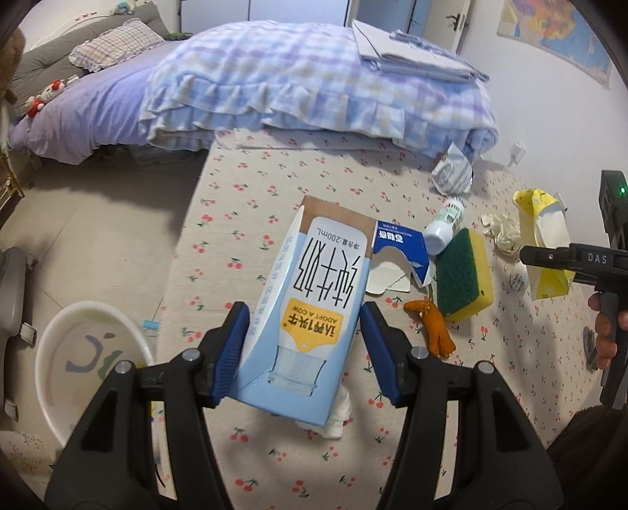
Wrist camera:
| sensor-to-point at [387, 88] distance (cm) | 30.0 |
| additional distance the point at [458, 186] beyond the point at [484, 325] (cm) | 11.8 |
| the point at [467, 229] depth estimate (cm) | 21.6 |
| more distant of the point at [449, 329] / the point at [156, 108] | point at [156, 108] |
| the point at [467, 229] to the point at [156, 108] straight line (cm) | 53.0 |
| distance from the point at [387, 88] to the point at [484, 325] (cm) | 35.8 |
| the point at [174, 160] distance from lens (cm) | 78.0 |
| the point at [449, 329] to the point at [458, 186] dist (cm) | 24.8 |
